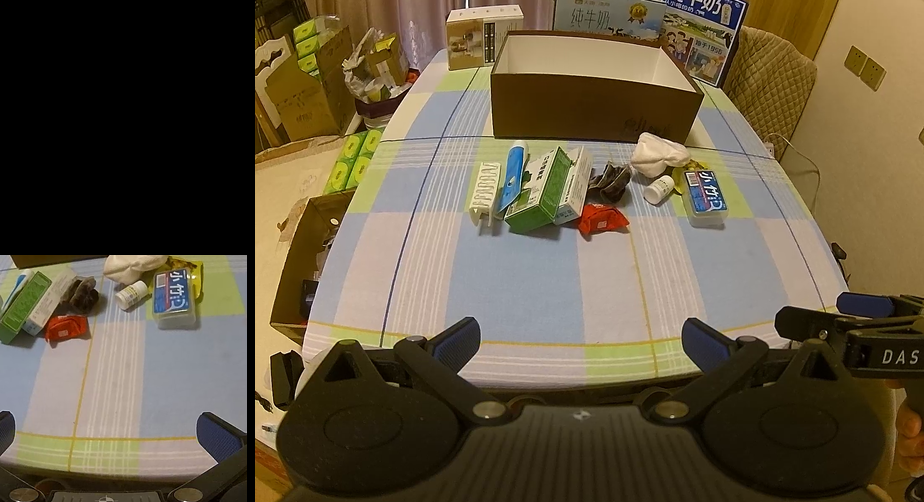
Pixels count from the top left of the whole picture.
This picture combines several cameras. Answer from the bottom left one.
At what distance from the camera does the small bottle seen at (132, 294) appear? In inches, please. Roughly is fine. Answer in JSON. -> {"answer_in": 16}
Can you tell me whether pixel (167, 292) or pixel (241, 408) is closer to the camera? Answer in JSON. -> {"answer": "pixel (241, 408)"}
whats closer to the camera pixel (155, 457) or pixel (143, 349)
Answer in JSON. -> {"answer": "pixel (155, 457)"}
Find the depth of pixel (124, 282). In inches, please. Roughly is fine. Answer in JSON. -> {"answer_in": 16}
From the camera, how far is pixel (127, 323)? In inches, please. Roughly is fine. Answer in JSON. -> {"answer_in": 16}
